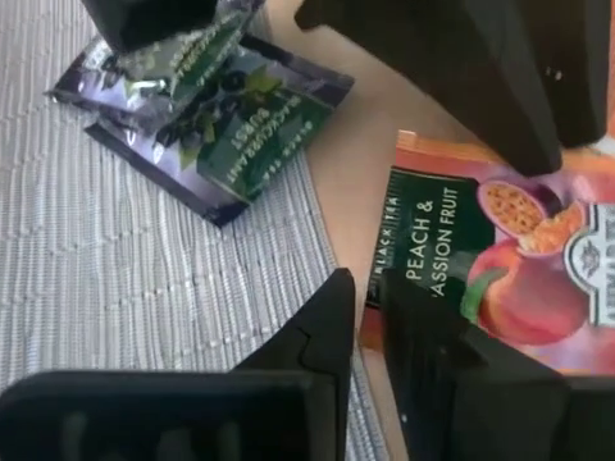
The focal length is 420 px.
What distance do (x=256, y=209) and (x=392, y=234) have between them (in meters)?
0.04

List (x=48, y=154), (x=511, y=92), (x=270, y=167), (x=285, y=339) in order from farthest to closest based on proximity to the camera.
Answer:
(x=48, y=154), (x=270, y=167), (x=511, y=92), (x=285, y=339)

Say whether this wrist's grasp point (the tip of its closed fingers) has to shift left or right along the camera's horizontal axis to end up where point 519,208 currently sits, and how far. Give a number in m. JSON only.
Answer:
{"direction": "right", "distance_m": 0.046}

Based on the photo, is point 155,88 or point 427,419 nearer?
point 427,419

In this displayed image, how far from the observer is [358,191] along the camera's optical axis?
5.03 inches

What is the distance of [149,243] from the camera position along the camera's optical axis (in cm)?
13.4

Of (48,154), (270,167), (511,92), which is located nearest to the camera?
(511,92)

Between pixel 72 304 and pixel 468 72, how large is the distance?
13.3cm

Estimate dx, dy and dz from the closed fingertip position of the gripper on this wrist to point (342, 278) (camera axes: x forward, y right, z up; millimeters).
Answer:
(-9, -6, 7)

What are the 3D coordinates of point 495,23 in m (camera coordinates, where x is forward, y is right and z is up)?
(0.100, 0.046, 0.051)

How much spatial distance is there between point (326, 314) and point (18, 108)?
0.17m

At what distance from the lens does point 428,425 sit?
0.07 meters

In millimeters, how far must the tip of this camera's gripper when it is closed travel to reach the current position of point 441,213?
36

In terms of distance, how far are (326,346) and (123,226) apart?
97mm

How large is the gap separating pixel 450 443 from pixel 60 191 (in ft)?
0.48

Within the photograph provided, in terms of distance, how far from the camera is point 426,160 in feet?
0.42

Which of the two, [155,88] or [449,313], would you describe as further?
[155,88]

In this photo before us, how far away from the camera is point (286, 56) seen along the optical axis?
0.475ft

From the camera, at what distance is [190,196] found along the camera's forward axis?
13.5cm

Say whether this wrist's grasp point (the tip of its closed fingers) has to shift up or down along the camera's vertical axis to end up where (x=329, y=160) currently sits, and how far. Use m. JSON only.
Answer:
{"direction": "up", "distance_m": 0.041}

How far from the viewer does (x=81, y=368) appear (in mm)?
121

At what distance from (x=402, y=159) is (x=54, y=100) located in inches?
5.50

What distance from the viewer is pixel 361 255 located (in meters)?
0.12

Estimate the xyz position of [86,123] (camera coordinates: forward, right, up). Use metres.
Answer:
(0.160, -0.084, 0.040)

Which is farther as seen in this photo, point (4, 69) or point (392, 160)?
point (4, 69)

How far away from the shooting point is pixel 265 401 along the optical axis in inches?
1.37

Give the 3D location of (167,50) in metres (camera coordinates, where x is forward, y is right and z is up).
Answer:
(0.140, -0.047, 0.060)
